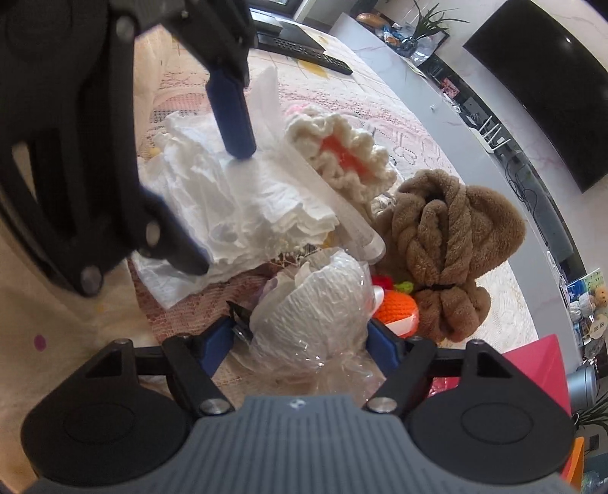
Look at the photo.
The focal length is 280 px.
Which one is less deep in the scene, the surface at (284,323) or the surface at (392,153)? surface at (284,323)
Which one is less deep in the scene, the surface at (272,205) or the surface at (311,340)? surface at (311,340)
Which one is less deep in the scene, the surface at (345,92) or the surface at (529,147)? surface at (345,92)
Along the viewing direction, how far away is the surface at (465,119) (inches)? 54.2
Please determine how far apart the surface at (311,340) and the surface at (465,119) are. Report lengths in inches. 72.1
